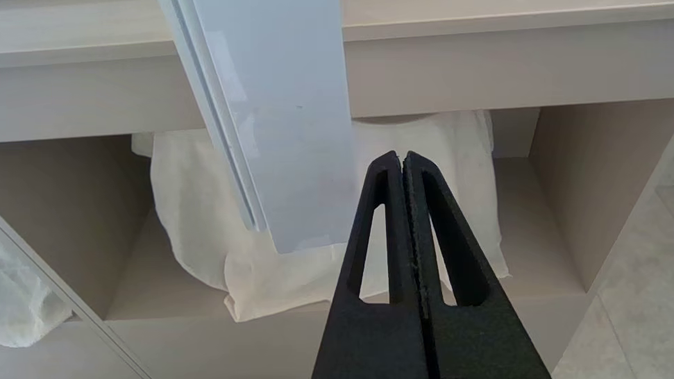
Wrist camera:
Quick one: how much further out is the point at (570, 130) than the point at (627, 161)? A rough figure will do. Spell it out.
One hundred seventy millimetres
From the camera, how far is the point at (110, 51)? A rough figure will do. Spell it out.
Four hundred twelve millimetres
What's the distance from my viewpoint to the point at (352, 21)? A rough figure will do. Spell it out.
Three hundred ninety-four millimetres
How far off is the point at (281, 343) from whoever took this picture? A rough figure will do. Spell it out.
Eight hundred forty-four millimetres
